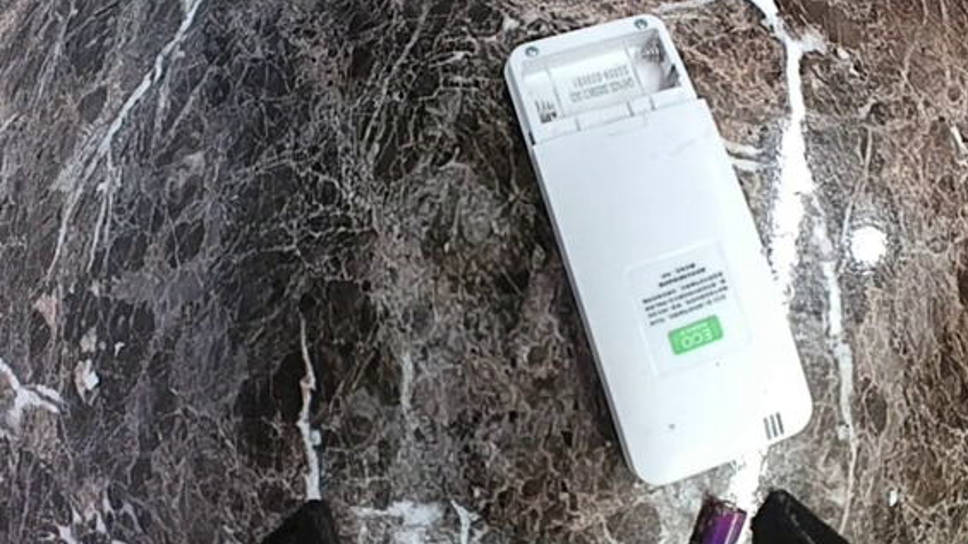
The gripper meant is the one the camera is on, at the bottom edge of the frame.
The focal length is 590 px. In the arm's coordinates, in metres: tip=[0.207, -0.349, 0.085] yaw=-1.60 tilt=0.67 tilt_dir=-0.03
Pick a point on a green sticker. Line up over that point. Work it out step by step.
Green sticker: pixel (707, 330)
Spot straight below the gripper: (546, 465)
Error right in the picture ~ 0.044 m
Error up in the picture ~ 0.037 m
Picture right, in the arm's axes = (cos(yaw), sin(yaw)) = (cos(-1.60), sin(-1.60)) = (-0.029, -1.000)
Picture up, in the arm's axes = (-sin(yaw), cos(yaw)) = (1.000, -0.029)
Move = error right * picture right + error up * picture up = 0.044 * (-0.029, -1.000) + 0.037 * (1.000, -0.029) = (0.036, -0.045) m
Goal = tip + move = (0.207, -0.349) + (0.036, -0.045) = (0.243, -0.394) m
Distance to move = sqrt(0.036**2 + (-0.045)**2) = 0.058 m
Lined up before the move (within 0.02 m)? 0.058 >= 0.02, so no
